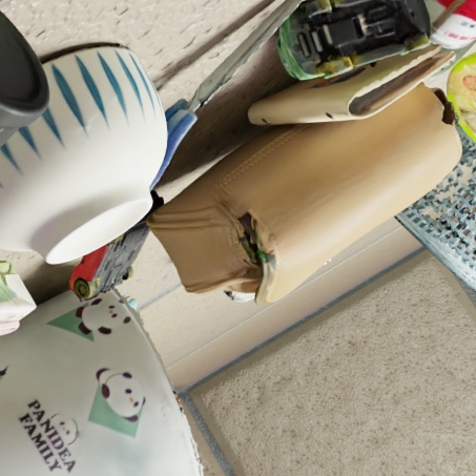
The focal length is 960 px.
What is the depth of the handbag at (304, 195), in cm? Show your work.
Endpoints: (181, 281), (441, 92)
Real size ≈ 21.6 cm
Size in pixels = √((441 − 181)² + (281 − 92)²) = 321 px
Depth = focal length × real size / size in pixels = 960 × 21.6 / 321 = 64.6 cm
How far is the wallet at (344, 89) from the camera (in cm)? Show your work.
Endpoints: (247, 115), (459, 57)
Real size ≈ 13.5 cm
Size in pixels = √((459 − 247)² + (115 − 57)²) = 220 px
Depth = focal length × real size / size in pixels = 960 × 13.5 / 220 = 58.9 cm
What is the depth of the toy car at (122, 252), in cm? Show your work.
Endpoints: (71, 290), (163, 202)
Real size ≈ 9.3 cm
Size in pixels = √((163 − 71)² + (290 − 202)²) = 127 px
Depth = focal length × real size / size in pixels = 960 × 9.3 / 127 = 70.3 cm
